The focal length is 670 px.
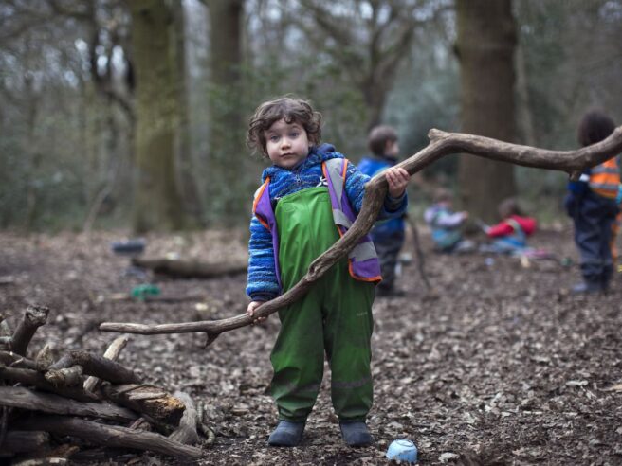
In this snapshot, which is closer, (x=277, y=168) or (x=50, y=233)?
(x=277, y=168)

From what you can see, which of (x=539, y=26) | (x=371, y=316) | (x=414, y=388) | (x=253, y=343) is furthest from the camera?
(x=539, y=26)

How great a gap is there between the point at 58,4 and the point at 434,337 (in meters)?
12.6

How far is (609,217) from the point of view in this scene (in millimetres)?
5974

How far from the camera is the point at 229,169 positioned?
1186 cm

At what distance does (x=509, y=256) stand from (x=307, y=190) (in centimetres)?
644

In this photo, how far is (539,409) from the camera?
11.6 feet

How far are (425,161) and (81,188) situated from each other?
588 inches

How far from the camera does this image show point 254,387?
14.2 feet

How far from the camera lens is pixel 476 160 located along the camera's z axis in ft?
32.4

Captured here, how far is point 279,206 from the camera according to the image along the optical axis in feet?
10.5

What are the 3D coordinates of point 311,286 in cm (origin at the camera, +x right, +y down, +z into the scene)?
(0, 24, 300)

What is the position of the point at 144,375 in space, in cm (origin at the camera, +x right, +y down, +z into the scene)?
(-109, 93, 436)

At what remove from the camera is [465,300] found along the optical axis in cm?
659

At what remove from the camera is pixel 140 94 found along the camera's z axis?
12279 mm

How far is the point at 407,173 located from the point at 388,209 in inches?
9.0

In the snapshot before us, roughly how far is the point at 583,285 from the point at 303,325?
4.07 meters

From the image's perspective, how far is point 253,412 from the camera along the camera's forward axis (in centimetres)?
384

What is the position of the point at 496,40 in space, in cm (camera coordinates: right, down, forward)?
(270, -281, 967)

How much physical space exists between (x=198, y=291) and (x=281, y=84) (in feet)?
15.7

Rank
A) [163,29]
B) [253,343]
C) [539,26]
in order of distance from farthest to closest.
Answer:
[539,26] > [163,29] > [253,343]

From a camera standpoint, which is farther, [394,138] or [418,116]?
[418,116]

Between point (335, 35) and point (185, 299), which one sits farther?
point (335, 35)
